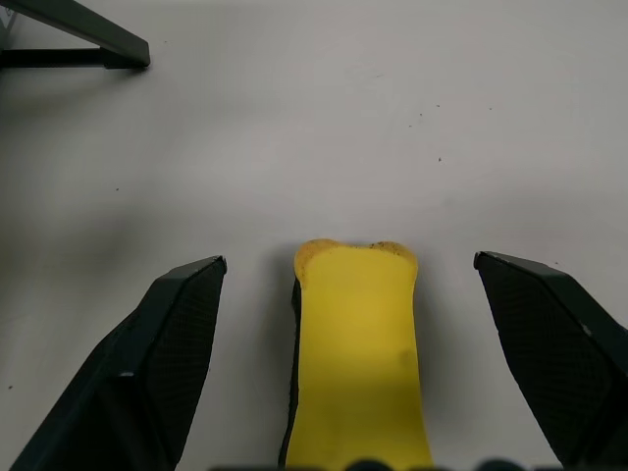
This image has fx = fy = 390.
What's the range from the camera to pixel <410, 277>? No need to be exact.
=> 12 centimeters
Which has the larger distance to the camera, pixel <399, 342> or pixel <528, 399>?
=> Pixel <399, 342>
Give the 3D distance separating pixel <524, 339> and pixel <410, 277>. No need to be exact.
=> 4 centimeters
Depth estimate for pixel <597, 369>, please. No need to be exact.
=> 6 centimeters
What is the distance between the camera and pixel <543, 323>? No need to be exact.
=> 7 centimeters
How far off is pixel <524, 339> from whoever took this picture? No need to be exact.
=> 8 centimeters
